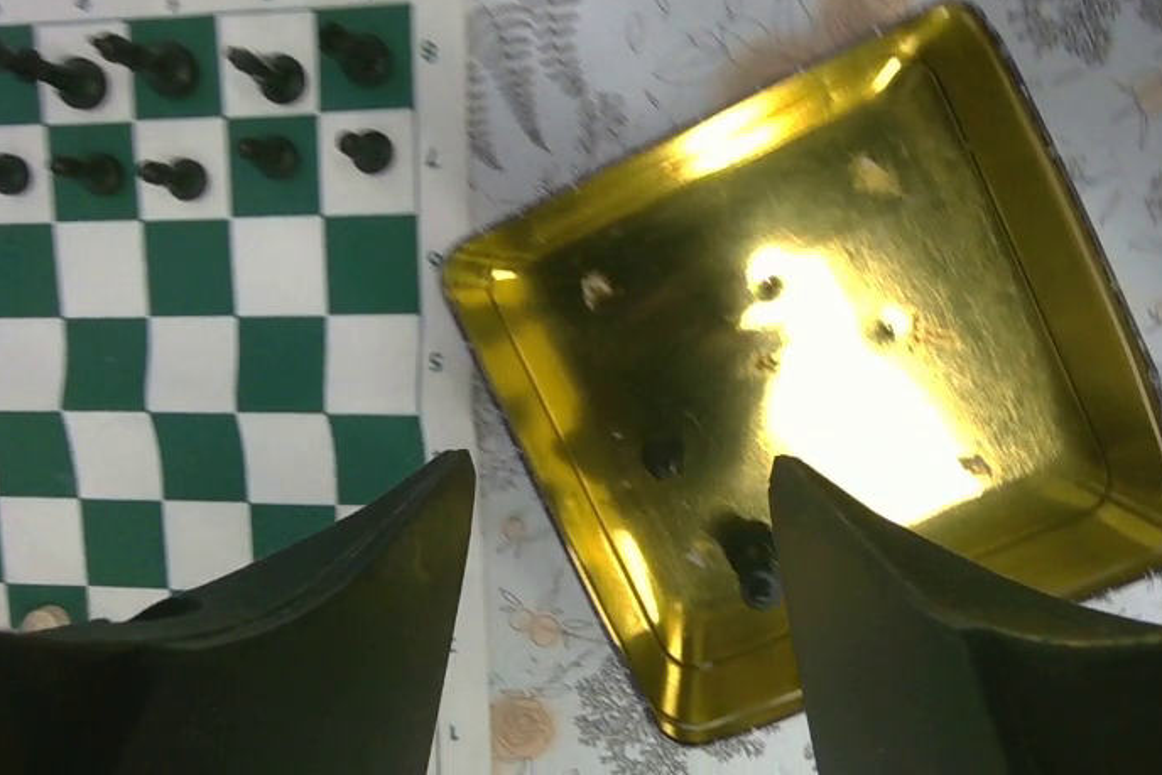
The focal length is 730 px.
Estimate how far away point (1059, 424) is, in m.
0.248
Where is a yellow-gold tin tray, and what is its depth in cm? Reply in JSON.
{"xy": [813, 289], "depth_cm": 25.2}
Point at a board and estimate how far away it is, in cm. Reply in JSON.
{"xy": [196, 370], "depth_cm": 28.0}
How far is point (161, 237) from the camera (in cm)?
27.7
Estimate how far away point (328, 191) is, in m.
0.268
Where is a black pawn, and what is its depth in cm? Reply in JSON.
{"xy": [365, 146], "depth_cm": 26.0}
